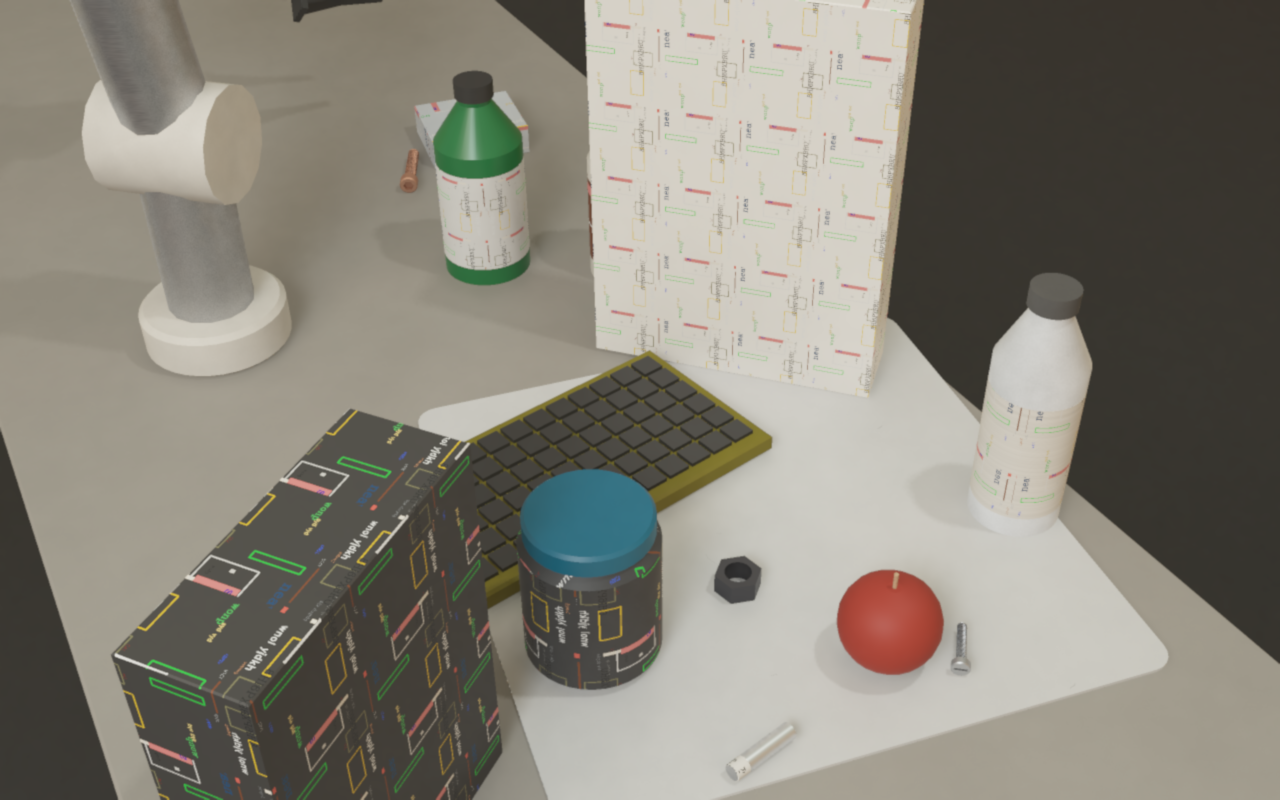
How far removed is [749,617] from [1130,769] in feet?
0.745

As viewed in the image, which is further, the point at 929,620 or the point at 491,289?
the point at 491,289

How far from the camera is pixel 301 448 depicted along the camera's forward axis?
1.000 meters

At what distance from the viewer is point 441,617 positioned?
2.219ft

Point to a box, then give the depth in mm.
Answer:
(329, 636), 582 mm

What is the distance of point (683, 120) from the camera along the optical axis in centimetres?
94.6

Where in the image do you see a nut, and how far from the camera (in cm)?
[737,571], 89.1 cm

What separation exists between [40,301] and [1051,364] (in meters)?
0.773

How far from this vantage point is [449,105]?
52.86 inches

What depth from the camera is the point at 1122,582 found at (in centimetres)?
89.2

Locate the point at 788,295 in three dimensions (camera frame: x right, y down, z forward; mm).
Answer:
(102, -72, 1003)

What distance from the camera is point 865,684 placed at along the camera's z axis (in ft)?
2.713

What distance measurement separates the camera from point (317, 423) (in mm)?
1021

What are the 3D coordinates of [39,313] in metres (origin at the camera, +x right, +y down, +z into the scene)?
(-0.467, -0.067, 1.131)

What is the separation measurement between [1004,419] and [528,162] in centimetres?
58.8

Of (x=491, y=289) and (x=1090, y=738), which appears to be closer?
(x=1090, y=738)

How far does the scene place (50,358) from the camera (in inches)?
42.70

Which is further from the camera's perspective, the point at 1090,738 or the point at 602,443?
the point at 602,443

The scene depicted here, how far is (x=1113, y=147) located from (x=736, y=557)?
8.216 feet
